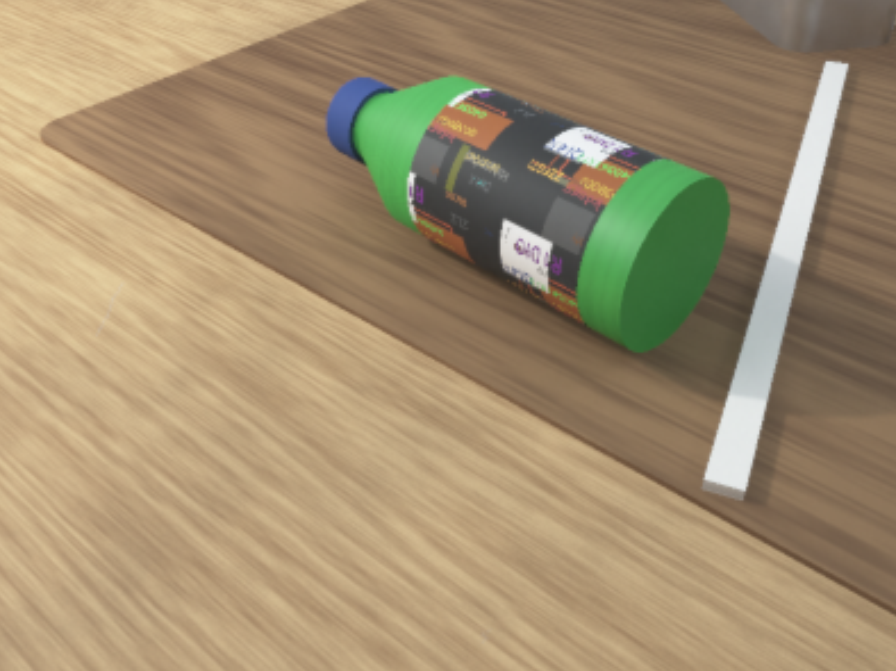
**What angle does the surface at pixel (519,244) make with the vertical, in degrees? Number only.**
9

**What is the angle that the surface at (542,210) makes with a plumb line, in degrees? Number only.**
35

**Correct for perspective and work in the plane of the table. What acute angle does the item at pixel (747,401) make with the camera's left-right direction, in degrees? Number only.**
65

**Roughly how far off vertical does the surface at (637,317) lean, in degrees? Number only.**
0

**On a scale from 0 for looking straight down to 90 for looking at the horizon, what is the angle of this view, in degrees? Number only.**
50

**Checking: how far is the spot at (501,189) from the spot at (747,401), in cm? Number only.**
9

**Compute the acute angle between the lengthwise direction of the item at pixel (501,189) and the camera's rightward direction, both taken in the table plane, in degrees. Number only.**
46

